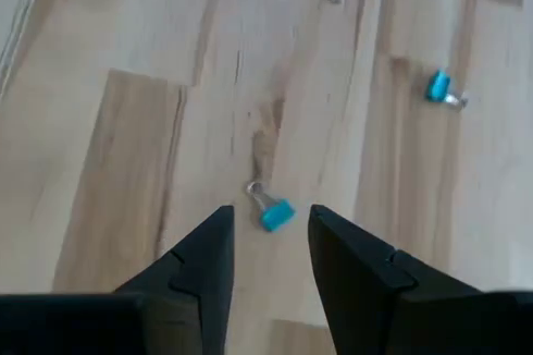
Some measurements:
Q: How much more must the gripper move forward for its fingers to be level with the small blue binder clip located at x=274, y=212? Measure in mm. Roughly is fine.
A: Around 55 millimetres to go.
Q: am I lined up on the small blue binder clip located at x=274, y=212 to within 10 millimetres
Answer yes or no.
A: no
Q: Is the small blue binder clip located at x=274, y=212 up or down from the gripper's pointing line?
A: Move the gripper down.
